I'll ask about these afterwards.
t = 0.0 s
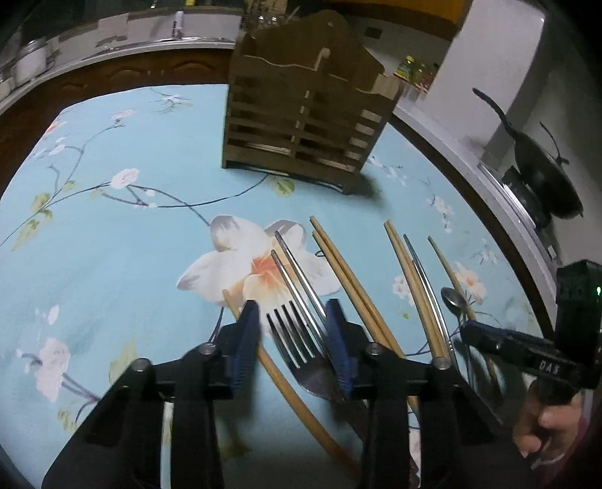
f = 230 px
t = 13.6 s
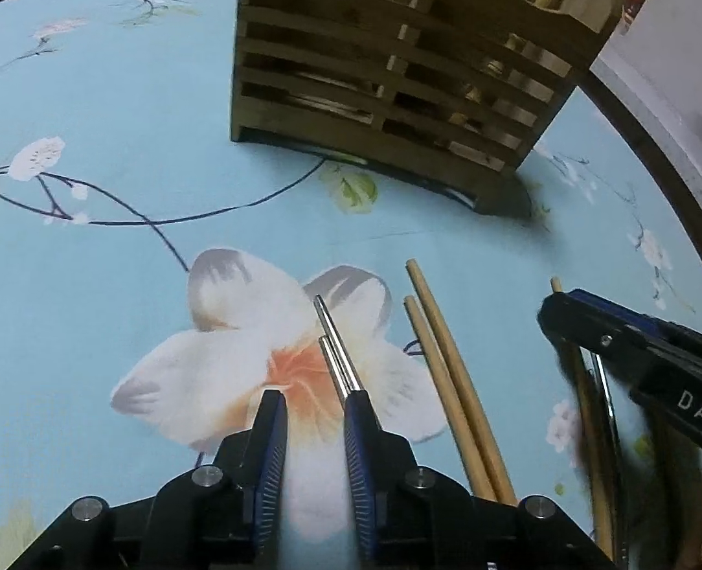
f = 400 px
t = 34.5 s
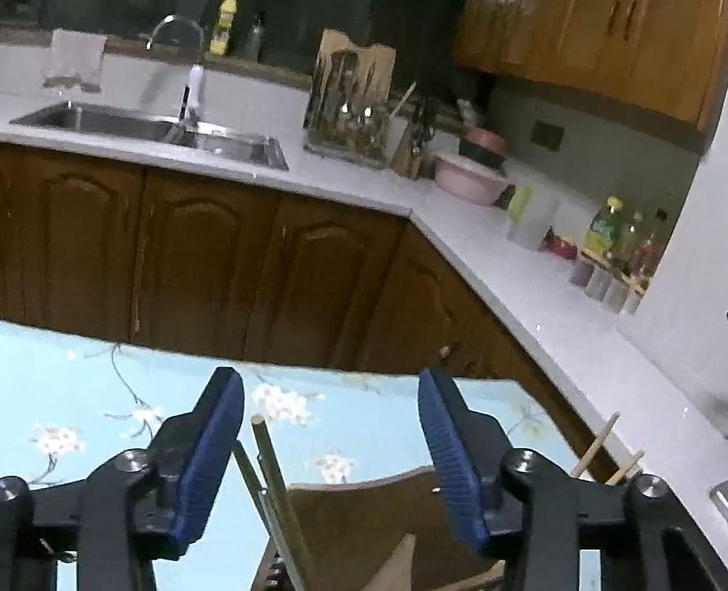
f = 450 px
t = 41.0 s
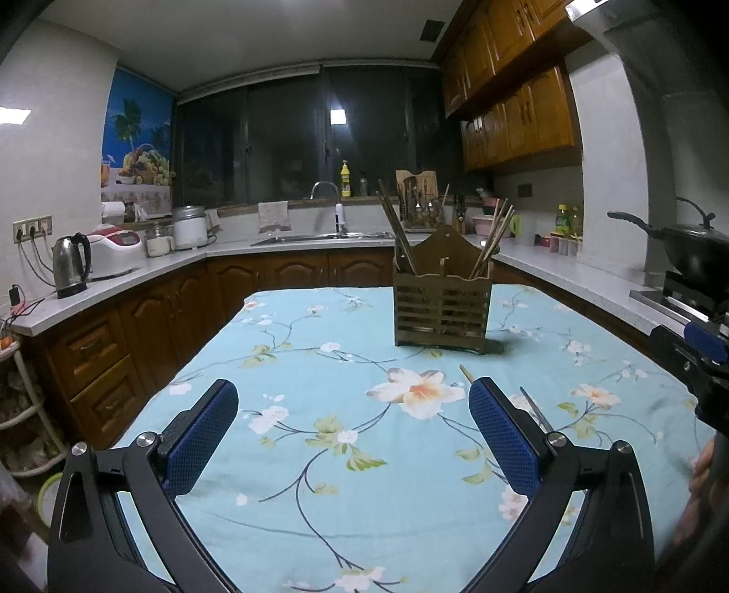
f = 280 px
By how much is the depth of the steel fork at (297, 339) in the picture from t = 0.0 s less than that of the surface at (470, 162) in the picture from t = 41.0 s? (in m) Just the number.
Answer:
1.56
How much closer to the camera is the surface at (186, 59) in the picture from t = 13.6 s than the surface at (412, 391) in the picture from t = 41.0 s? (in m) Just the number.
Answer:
0.10
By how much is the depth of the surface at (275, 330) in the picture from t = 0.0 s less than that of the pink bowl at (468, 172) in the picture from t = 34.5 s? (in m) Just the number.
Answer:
1.39
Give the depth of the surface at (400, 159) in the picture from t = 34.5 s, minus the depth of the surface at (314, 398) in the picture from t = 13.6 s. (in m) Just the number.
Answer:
1.47
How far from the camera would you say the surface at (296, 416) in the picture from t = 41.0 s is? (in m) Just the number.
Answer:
0.28
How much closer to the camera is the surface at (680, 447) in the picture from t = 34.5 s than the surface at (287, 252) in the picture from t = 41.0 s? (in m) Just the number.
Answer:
0.91
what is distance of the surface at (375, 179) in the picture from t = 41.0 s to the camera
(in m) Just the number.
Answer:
1.94
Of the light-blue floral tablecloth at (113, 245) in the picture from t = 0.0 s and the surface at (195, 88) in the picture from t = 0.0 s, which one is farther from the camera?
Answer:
surface at (195, 88) in the picture from t = 0.0 s
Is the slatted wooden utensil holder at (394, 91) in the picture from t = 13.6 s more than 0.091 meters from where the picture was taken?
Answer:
Yes.
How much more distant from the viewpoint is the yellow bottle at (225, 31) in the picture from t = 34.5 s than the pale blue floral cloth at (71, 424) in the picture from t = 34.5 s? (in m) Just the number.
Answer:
0.97
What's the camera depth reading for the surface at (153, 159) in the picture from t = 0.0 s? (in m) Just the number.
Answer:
0.20
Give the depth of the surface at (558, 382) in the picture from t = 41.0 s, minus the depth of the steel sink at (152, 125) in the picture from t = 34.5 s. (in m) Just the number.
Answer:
-0.98
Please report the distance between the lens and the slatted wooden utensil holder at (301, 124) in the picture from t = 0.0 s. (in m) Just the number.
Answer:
0.19
